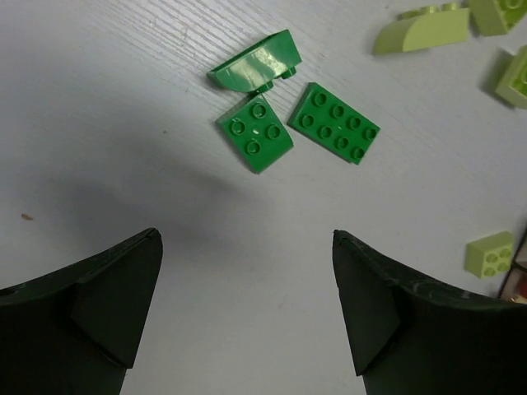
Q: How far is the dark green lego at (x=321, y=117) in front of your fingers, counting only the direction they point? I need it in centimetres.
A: 10.2 cm
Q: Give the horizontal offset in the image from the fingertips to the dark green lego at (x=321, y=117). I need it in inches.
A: 1.9 in right
